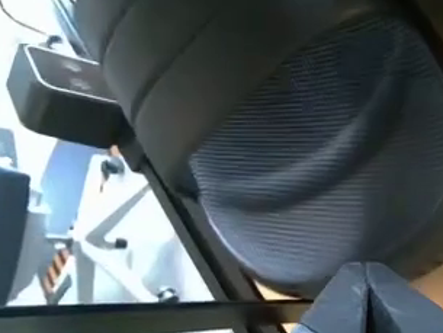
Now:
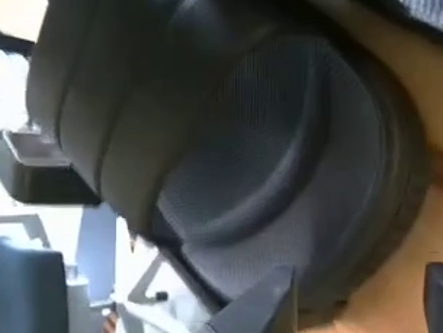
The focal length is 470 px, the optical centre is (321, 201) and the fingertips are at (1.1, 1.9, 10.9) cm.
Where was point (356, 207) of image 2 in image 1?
[421, 214]
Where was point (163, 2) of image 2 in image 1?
out of view
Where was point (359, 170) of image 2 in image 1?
[431, 177]
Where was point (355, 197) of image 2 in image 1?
[420, 202]
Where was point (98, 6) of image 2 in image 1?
out of view
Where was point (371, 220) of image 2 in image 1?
[431, 233]
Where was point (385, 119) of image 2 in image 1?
out of view
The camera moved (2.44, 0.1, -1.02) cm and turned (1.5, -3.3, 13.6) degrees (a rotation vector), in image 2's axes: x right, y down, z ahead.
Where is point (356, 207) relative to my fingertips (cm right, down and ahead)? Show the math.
Same point in image 1: (421, 214)
Lens distortion: small
Without the rotation = (421, 214) rotated by (-1.5, 3.3, -13.6) degrees = (451, 199)
Disparity in x = 451 − 356 = 95 px
Pixels from centre = 451 − 321 = 130 px
Depth = (focal length × move right − pixels from centre × move ahead) / disparity = (470 × 2.44 − 130 × (-1.02)) / 95 = (1146.8 − (-132.6)) / 95 = 1279.4 / 95 = 13.5 cm
Right of the camera = (x − centre x) × depth / focal length = (356 − 321) × 13.5 / 470 = 1.0 cm
Down from the camera = (y − centre y) × depth / focal length = (207 − 201) × 13.5 / 470 = 0.2 cm
From the fingertips = (right, down, depth) − fingertips = (1.0, 0.2, 13.5) − (1.1, 1.9, 10.9) = (-0.1, -1.7, 2.6) cm
If I closed now, would that point be between the fingertips? no
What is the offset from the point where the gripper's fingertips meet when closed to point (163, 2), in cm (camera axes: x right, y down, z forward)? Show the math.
Same point in image 1: out of view, so can't triangulate
Estimated depth ≈ 13.6 cm
Right of the camera = (x − centre x) × depth / focal length = (163 − 321) × 13.6 / 470 = -4.6 cm
Down from the camera = (y − centre y) × depth / focal length = (2 − 201) × 13.6 / 470 = -5.8 cm
From the fingertips = (right, down, depth) − fingertips = (-4.6, -5.8, 13.6) − (1.1, 1.9, 10.9) = (-5.7, -7.7, 2.7) cm
If I closed now, would that point be between the fingertips? no
